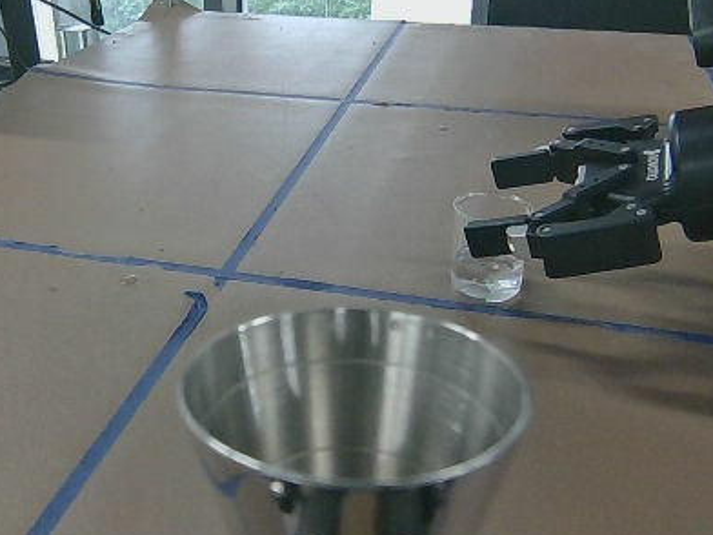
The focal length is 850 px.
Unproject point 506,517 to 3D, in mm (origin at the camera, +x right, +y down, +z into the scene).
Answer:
(67, 113, 398)

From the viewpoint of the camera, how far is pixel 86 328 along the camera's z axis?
0.518 metres

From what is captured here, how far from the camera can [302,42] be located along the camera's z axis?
1.143 metres

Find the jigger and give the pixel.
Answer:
(353, 450)

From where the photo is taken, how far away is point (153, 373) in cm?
48.1

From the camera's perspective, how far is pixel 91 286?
22.21 inches

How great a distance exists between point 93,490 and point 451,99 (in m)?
0.649

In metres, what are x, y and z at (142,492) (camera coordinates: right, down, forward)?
(-0.101, 0.106, 0.400)

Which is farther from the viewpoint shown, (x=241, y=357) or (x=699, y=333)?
(x=699, y=333)

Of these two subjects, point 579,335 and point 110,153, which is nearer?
point 579,335

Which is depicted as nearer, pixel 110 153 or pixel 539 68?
pixel 110 153

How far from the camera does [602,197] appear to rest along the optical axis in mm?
488

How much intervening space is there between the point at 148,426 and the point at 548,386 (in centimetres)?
22.0

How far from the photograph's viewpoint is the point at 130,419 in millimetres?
446

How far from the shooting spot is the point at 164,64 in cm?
104.5

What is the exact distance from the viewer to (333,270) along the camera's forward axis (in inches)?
23.29

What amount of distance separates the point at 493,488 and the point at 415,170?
56.9cm

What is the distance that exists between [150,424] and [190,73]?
2.172 feet
